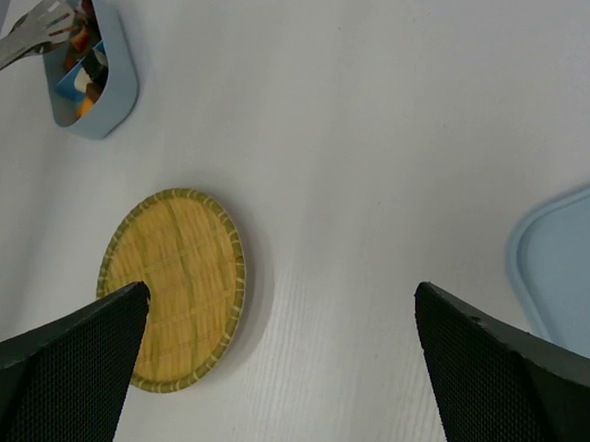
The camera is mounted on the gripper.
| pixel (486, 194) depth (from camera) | 292 millimeters |
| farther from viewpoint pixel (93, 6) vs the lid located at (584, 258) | pixel (93, 6) |
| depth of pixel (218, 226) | 376 millimeters |
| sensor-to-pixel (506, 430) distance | 88 millimeters |
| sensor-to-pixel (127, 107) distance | 489 millimeters |
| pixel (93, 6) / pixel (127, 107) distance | 125 millimeters |
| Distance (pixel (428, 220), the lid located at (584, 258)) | 94 millimeters |
